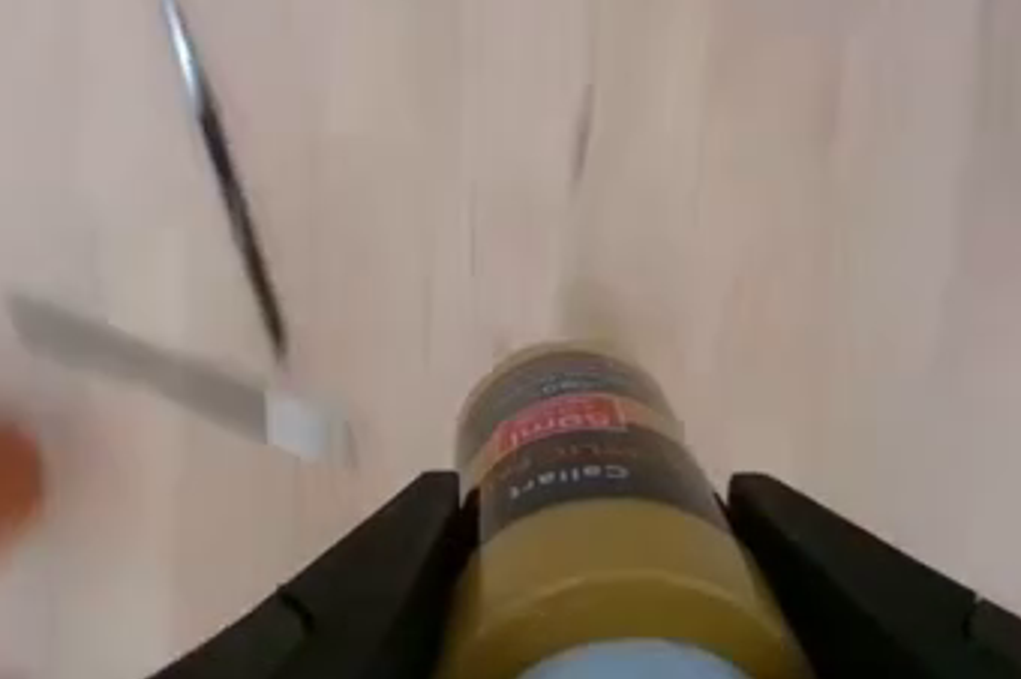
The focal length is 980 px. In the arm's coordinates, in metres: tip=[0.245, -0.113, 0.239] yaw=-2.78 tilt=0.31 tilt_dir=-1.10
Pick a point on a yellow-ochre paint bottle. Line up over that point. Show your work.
Yellow-ochre paint bottle: at (608, 560)
Where the gripper would land: (591, 515)
Error right in the image ~ 0.000 m
Error up in the image ~ 0.004 m
Image right, in the arm's axes = (cos(yaw), sin(yaw)) = (cos(-2.78), sin(-2.78)) = (-0.935, -0.354)
Image up, in the arm's axes = (-sin(yaw), cos(yaw)) = (0.354, -0.935)
Move = error right * image right + error up * image up = 0.000 * (-0.935, -0.354) + 0.004 * (0.354, -0.935) = (0.001, -0.004) m
Goal = tip + move = (0.245, -0.113) + (0.001, -0.004) = (0.246, -0.117) m
Distance to move = sqrt(0.001**2 + (-0.004)**2) = 0.004 m
Lined up before moving (within 0.02 m)? 0.004 < 0.02, so yes
